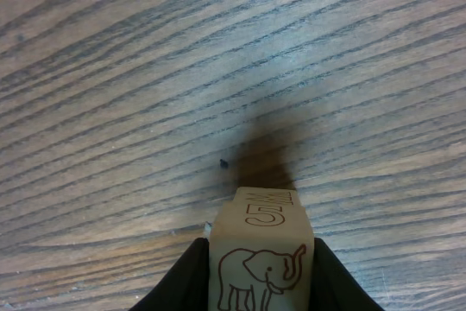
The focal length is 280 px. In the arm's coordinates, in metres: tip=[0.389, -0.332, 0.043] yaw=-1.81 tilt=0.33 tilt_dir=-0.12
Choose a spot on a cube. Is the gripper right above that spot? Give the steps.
Cube: at (263, 219)
Going straight down, the gripper lands at: (248, 255)
Offset right in the image ~ 0.004 m
Offset up in the image ~ 0.011 m
Image right, in the arm's axes = (cos(yaw), sin(yaw)) = (cos(-1.81), sin(-1.81)) = (-0.237, -0.972)
Image up, in the arm's axes = (-sin(yaw), cos(yaw)) = (0.972, -0.237)
Move = offset right * image right + offset up * image up = 0.004 * (-0.237, -0.972) + 0.011 * (0.972, -0.237) = (0.010, -0.006) m
New position = tip + move = (0.389, -0.332) + (0.010, -0.006) = (0.399, -0.338) m
Distance to move = sqrt(0.010**2 + (-0.006)**2) = 0.012 m
Lined up (within 0.02 m)? 0.012 < 0.02, so yes
